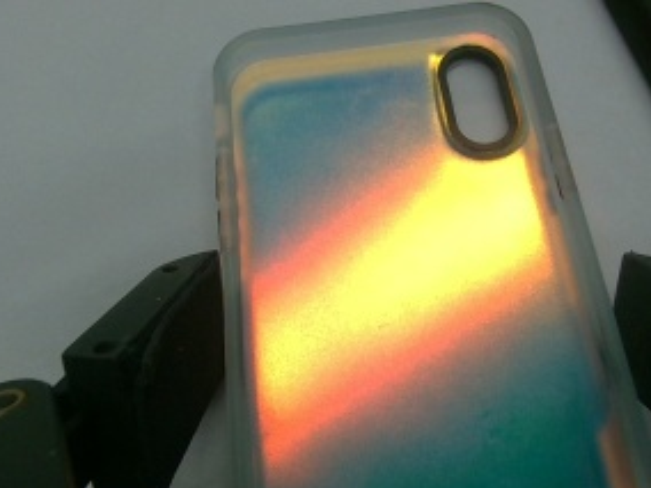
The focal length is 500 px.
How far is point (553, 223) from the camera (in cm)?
9.3
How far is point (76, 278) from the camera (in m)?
0.11
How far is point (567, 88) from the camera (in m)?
0.12
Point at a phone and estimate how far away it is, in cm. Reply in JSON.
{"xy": [436, 429], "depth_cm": 8.2}
